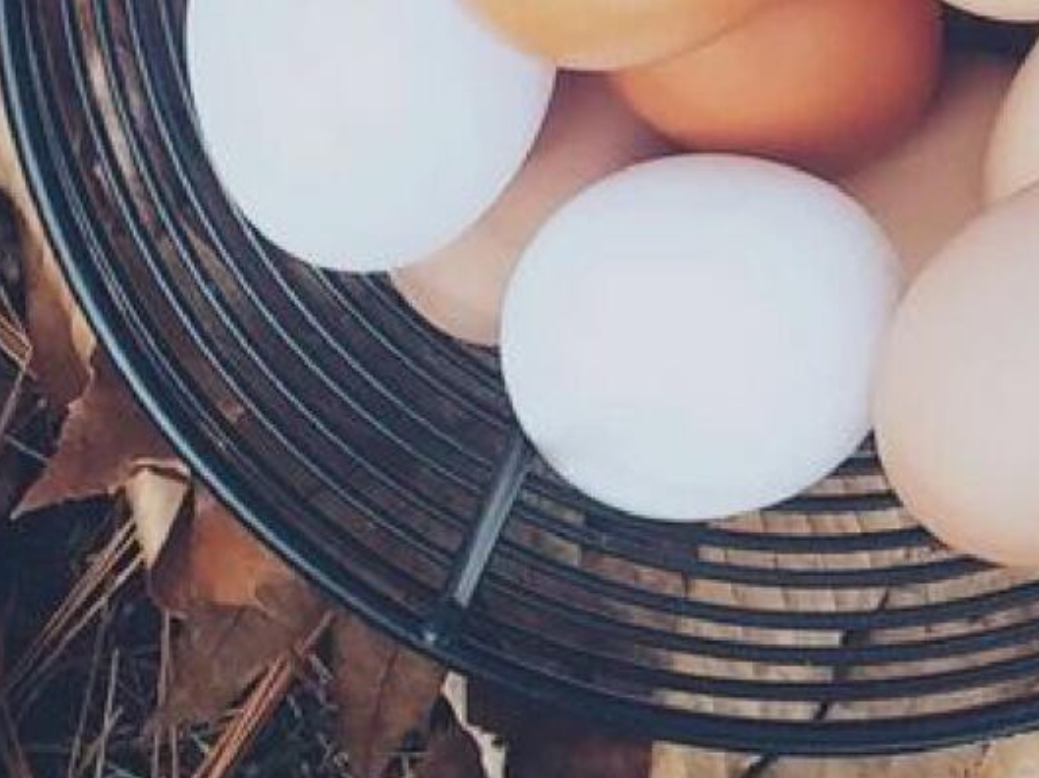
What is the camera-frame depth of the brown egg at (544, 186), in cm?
52.6
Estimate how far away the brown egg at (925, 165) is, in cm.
52.6
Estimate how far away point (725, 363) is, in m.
0.486
